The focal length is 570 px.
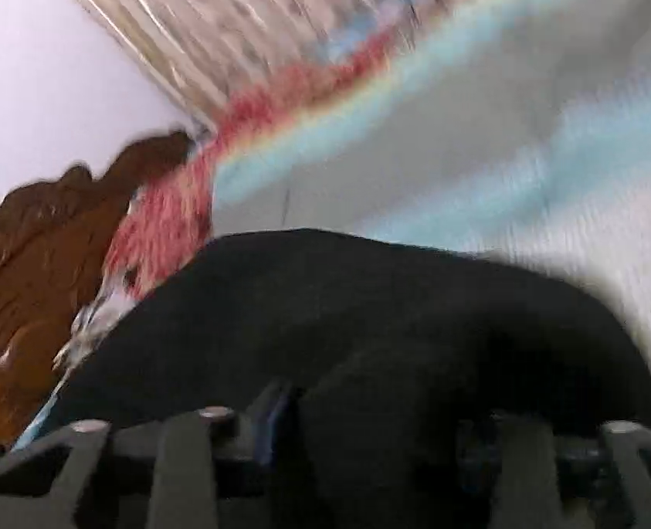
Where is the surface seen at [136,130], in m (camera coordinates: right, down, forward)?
(-0.552, -0.388, 1.612)

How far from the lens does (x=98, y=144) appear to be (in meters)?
1.532

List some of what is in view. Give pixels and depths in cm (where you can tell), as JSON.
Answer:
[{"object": "carved wooden headboard", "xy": [4, 289], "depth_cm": 122.9}, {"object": "pants", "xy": [366, 313]}]

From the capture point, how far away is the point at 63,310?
1271 millimetres

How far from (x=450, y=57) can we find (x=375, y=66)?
0.384 metres

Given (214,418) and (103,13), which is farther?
(103,13)

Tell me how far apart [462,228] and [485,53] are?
0.252 metres

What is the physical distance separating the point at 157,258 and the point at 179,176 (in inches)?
10.86

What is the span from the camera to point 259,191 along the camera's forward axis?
3.494 feet

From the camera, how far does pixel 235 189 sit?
1.110 meters

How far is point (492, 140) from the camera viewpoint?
0.611m

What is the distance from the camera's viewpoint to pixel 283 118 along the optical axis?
1.233 meters

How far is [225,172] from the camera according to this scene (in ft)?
3.781

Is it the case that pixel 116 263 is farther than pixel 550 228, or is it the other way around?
pixel 116 263

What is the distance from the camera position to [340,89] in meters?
1.191

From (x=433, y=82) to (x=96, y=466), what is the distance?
75.4 cm

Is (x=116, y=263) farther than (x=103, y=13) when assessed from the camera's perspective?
No

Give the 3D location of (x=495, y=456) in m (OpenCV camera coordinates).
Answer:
(0.025, 0.029, 0.081)
